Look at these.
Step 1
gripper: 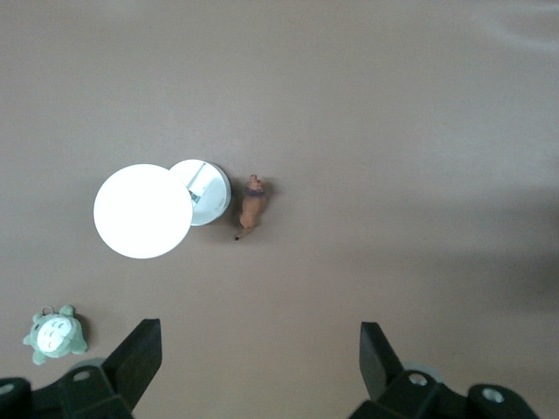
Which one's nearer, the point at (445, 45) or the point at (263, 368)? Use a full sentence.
For the point at (445, 45) versus the point at (263, 368), closer to the camera is the point at (445, 45).
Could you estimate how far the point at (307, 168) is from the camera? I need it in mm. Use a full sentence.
The estimated depth of the point at (307, 168) from the camera is 616 mm.
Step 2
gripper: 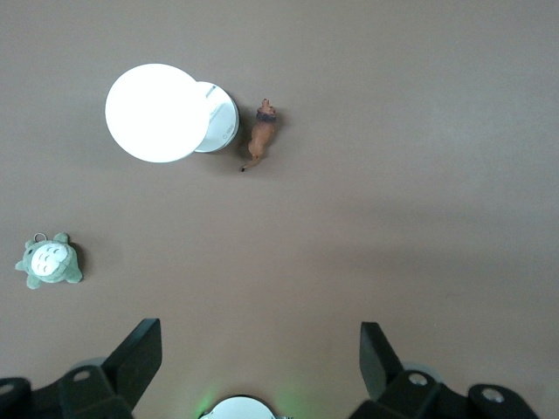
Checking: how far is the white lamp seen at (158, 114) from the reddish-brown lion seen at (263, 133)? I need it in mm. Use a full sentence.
The actual distance between the white lamp seen at (158, 114) and the reddish-brown lion seen at (263, 133) is close to 198 mm.
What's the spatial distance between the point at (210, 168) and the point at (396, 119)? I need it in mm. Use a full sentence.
Taking depth into account, the point at (210, 168) and the point at (396, 119) are 350 mm apart.
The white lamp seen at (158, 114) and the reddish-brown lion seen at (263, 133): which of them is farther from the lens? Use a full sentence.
Comparing how far the white lamp seen at (158, 114) and the reddish-brown lion seen at (263, 133) are from the camera, the farther is the reddish-brown lion.
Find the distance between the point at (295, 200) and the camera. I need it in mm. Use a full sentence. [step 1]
From the lens, the point at (295, 200) is about 624 mm away.
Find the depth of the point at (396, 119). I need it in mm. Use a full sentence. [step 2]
Along the camera's viewing axis, the point at (396, 119) is 603 mm out.
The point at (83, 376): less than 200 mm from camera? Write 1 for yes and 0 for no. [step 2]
1
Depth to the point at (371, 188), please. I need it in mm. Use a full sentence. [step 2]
Relative to the camera, the point at (371, 188) sits at a depth of 626 mm.
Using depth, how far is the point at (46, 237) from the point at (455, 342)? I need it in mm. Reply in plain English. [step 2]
Straight-line distance, the point at (46, 237) to the point at (455, 342): 838 mm.
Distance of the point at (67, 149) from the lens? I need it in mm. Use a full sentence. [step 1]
The camera is separated from the point at (67, 149) by 638 mm.
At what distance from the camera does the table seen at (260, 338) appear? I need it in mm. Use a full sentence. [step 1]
The table seen at (260, 338) sits 658 mm from the camera.
